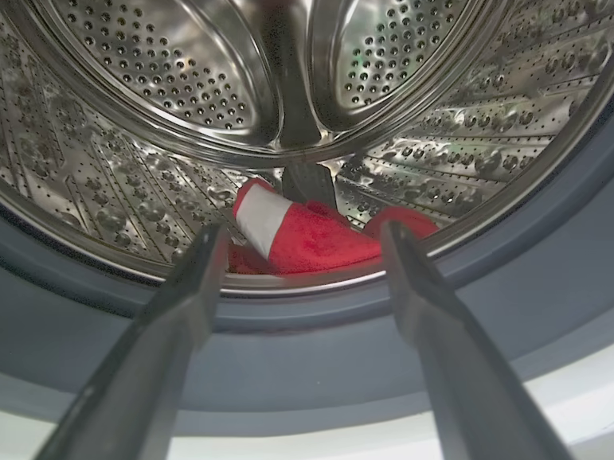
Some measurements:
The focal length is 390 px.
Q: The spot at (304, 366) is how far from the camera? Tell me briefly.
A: Around 23.2 centimetres.
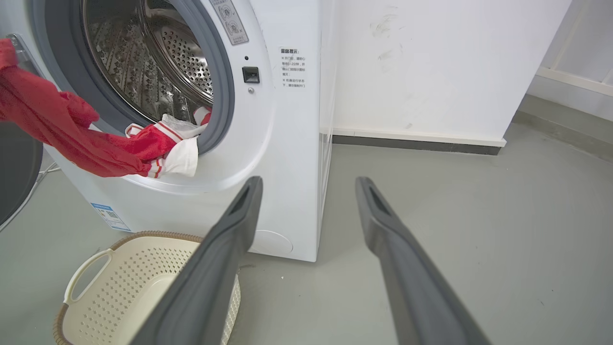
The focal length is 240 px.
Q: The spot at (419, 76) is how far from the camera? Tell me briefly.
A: Around 82.4 centimetres.
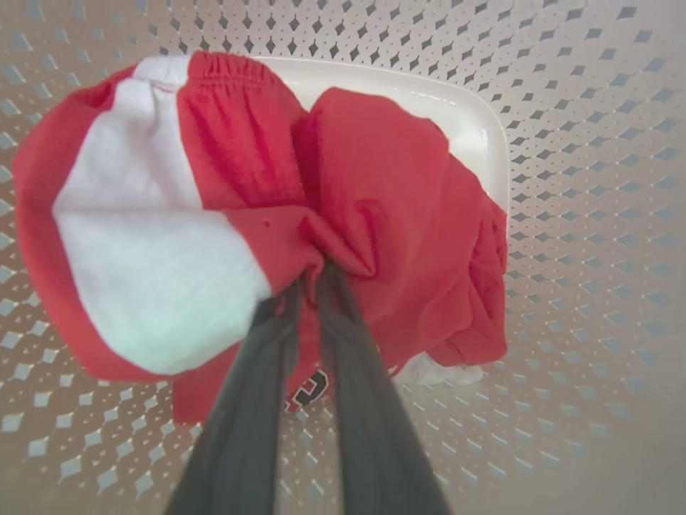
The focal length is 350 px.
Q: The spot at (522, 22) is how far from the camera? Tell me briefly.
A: Around 16.8 centimetres.
